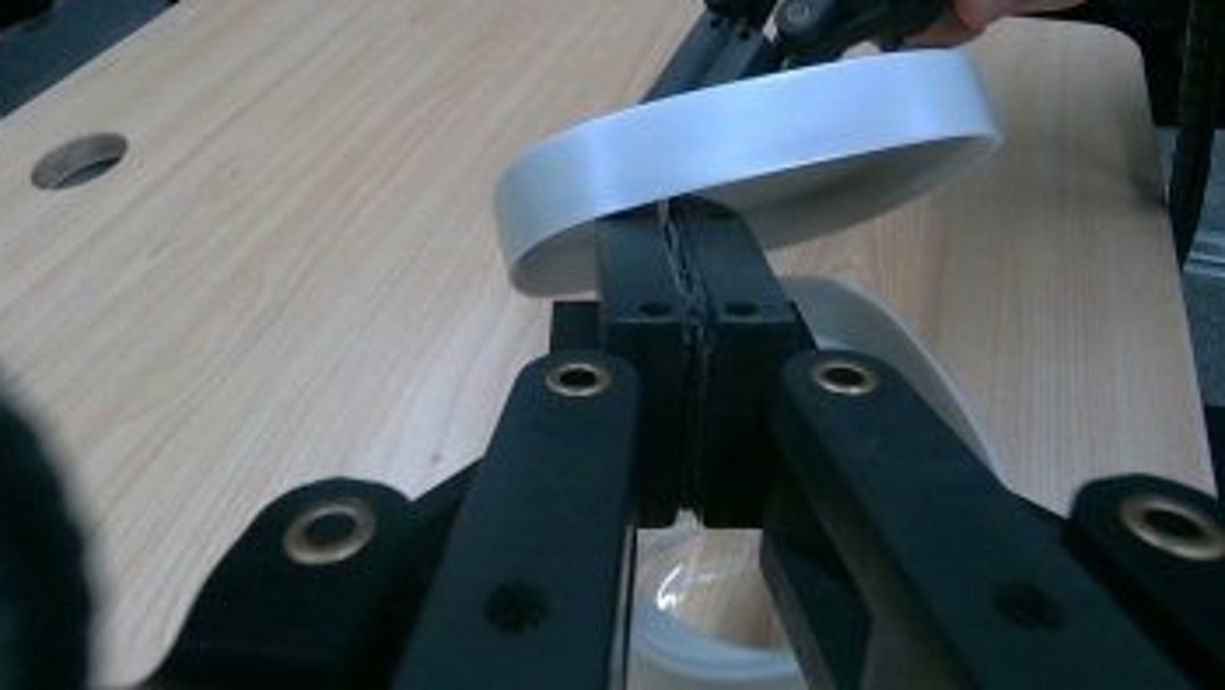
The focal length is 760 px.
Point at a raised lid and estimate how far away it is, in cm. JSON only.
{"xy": [778, 141], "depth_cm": 10.7}
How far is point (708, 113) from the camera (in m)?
0.109
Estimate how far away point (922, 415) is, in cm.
7.0
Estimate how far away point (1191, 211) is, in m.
0.305
